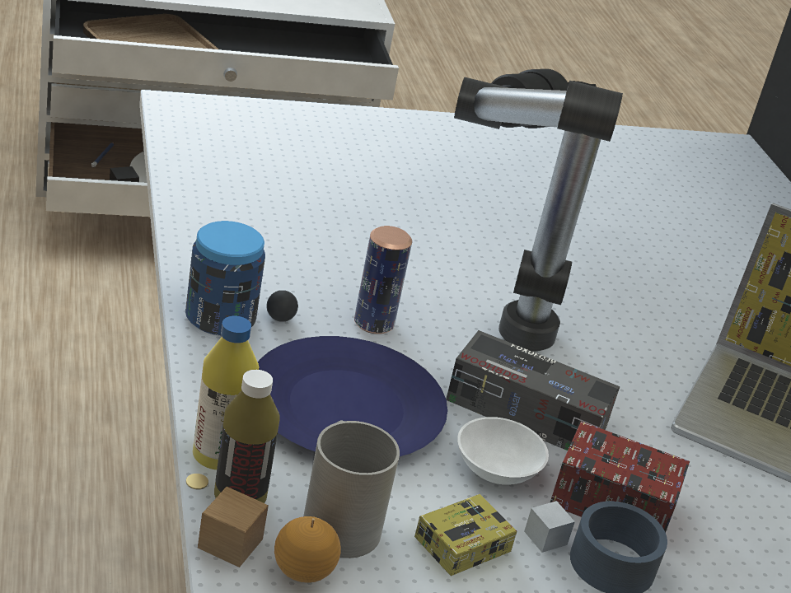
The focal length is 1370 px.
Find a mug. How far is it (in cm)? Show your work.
Position in the image: (351, 491)
Endpoints: (338, 536), (364, 422)
Apparent size = √((364 − 338)² + (536 − 422)²) = 117 px
Real size ≈ 11.8 cm
Depth = focal length × real size / apparent size = 1370 × 11.8 / 117 = 138.2 cm
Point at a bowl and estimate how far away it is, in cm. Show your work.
Position in the image: (502, 450)
Endpoints: (460, 430), (540, 470)
Apparent size = √((540 − 460)² + (470 − 430)²) = 89 px
Real size ≈ 10.1 cm
Depth = focal length × real size / apparent size = 1370 × 10.1 / 89 = 155.5 cm
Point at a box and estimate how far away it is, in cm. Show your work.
Position in the image: (465, 534)
Endpoints: (426, 549), (503, 518)
Apparent size = √((503 − 426)² + (549 − 518)²) = 83 px
Real size ≈ 8.9 cm
Depth = focal length × real size / apparent size = 1370 × 8.9 / 83 = 146.9 cm
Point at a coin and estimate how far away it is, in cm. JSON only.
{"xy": [197, 481], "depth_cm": 144.9}
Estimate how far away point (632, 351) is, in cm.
181.3
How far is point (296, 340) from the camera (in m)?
1.67
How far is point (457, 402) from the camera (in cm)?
164.3
